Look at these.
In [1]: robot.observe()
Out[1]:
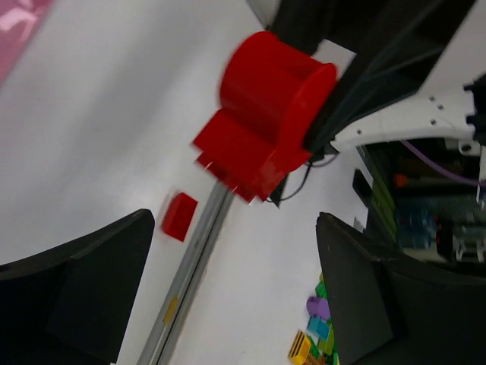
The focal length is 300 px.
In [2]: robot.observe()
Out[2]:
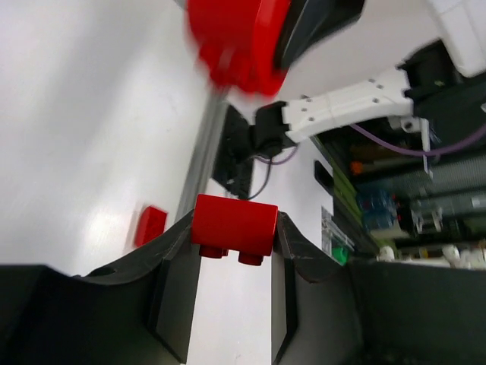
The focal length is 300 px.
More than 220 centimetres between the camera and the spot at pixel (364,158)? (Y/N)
Y

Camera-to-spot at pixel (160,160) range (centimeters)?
47.2 centimetres

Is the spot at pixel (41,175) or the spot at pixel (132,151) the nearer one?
the spot at pixel (41,175)

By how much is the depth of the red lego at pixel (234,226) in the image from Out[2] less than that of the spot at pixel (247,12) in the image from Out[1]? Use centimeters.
49.2 centimetres

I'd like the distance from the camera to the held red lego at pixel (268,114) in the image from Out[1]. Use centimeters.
10.9 centimetres

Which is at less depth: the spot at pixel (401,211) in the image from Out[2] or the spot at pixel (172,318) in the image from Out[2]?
the spot at pixel (172,318) in the image from Out[2]

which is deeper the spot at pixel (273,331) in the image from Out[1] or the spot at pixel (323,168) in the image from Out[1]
the spot at pixel (323,168) in the image from Out[1]

